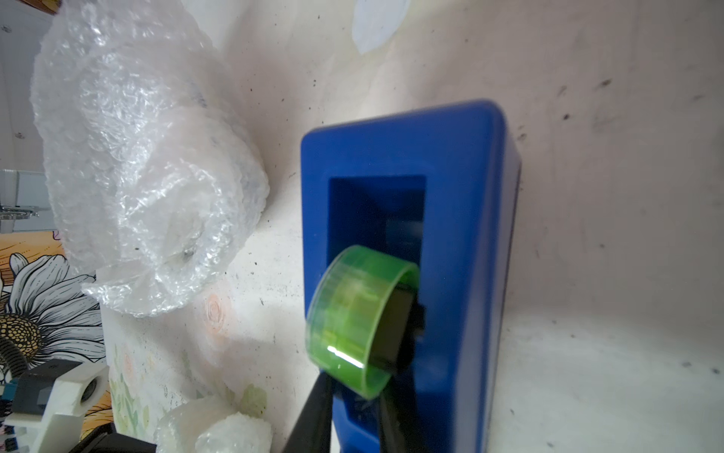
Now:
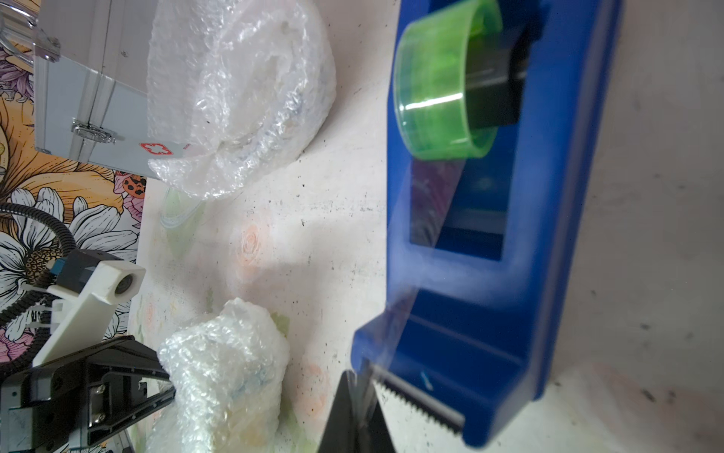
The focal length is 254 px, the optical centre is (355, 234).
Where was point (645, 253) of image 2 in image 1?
[548, 386]
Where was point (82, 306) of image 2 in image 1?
[49, 426]
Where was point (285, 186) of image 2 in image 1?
[238, 260]
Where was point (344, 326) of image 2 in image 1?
hidden
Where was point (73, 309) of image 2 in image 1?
[40, 433]
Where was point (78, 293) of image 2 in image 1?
[40, 417]
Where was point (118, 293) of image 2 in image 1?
[84, 401]
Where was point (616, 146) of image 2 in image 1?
[522, 288]
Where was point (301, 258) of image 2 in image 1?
[267, 336]
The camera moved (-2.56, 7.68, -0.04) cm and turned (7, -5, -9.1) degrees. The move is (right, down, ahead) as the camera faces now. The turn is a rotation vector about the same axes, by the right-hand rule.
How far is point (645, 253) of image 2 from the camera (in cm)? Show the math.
Same point in image 1: (548, 386)
Lens distortion: small, but non-square pixels can throw off triangulation
Depth by eye ~ 8.9 cm
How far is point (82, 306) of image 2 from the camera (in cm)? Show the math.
Same point in image 1: (49, 426)
Lens distortion: small, but non-square pixels can throw off triangulation
Depth by eye ~ 20.8 cm
